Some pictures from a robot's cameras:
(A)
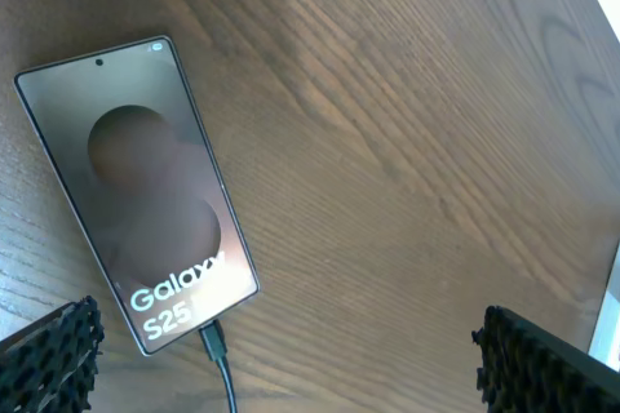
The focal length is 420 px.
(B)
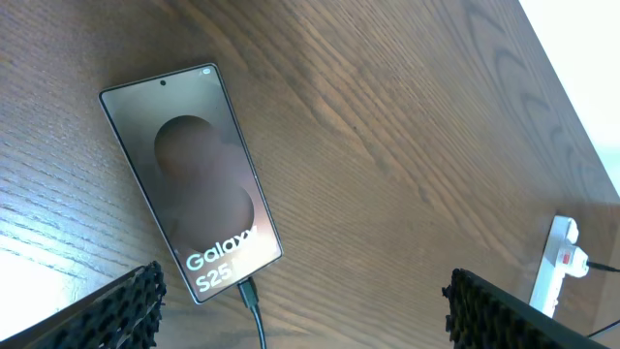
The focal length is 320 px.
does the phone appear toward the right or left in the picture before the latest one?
left

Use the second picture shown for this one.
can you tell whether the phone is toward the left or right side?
left

